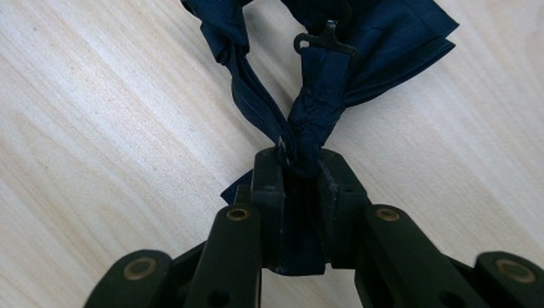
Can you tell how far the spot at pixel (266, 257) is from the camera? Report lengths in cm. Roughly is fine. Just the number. 8
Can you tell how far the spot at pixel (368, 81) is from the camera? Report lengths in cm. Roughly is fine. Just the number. 9
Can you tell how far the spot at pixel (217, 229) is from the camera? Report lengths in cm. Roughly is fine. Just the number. 7
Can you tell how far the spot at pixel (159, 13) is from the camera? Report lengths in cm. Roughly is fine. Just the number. 11
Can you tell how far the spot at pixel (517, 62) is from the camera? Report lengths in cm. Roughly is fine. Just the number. 12
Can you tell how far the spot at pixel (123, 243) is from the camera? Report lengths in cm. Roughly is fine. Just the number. 12
